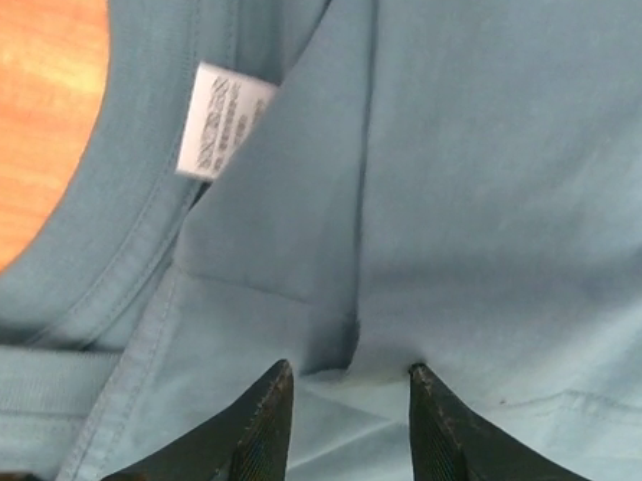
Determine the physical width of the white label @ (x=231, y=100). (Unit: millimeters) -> 14mm
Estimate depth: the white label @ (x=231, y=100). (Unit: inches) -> 5.2in
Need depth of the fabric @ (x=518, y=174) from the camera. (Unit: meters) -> 0.151m
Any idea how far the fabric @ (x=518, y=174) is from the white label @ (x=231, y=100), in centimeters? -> 7.7cm
